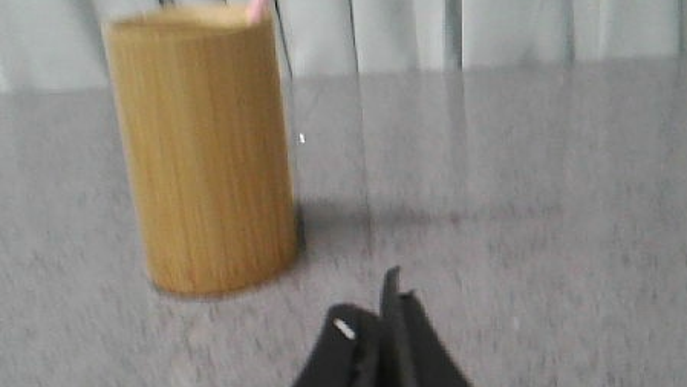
> how far forward along the approach axis is the cup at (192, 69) relative to the finger tips
0.232 m
> Is the gripper's aim off the cup by no more than 0.05 m?
Nope
